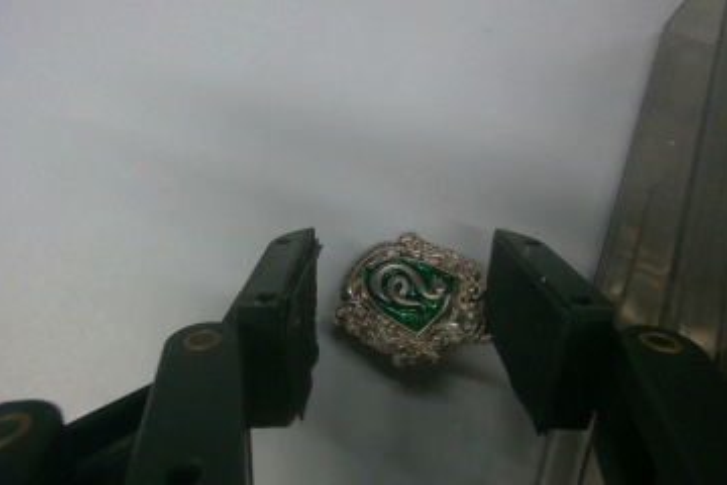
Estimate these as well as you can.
To fit around the small silver crest badge, the fingers should spread 0.038 meters.
